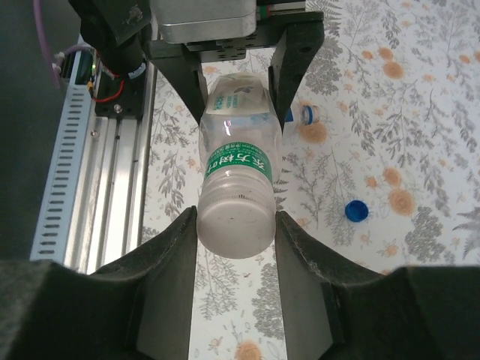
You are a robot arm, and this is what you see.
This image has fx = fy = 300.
Operator: Which of the white cap at x=235, y=219 or the wider bottle at x=241, y=133 would a wiper moving downward from the image's top border reach sooner?
Robot: the wider bottle
Operator: Reading the picture upward from its lower edge, which comes last, the wider bottle at x=241, y=133 or the white cap at x=235, y=219?
Robot: the wider bottle
Operator: Suppose a tracker confused the two and placed the blue cap at x=355, y=209 at the white cap at x=235, y=219's location. In the image, is its error toward the left or right?
Robot: left
Operator: Suppose you list the objects from nearest to farthest relative to the camera. Is the white cap at x=235, y=219 listed earlier than the blue cap at x=355, y=209?
Robot: yes
Operator: If the camera were focused on the wider bottle at x=241, y=133, would switching to the blue cap at x=355, y=209 mean focusing farther away?
Robot: yes
Operator: Which thirds line would the blue cap at x=355, y=209 have to cross the centre of the frame to reach: right or left?
Robot: left
